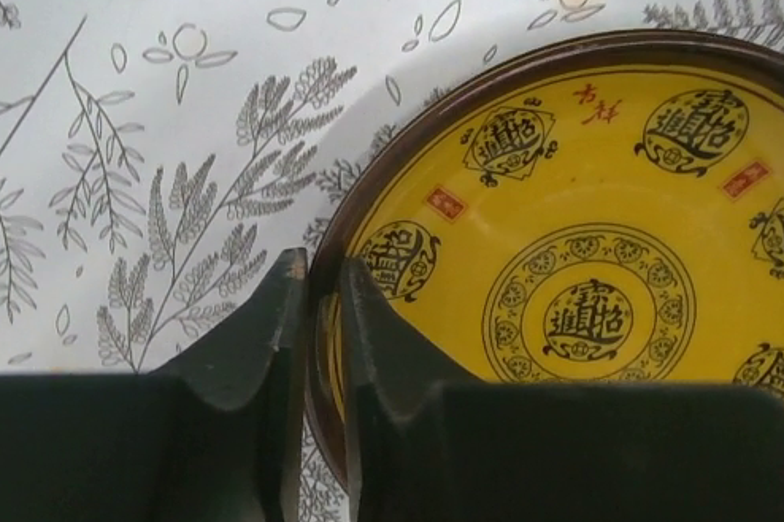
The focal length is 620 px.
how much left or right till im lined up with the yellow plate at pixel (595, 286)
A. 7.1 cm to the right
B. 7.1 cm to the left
A
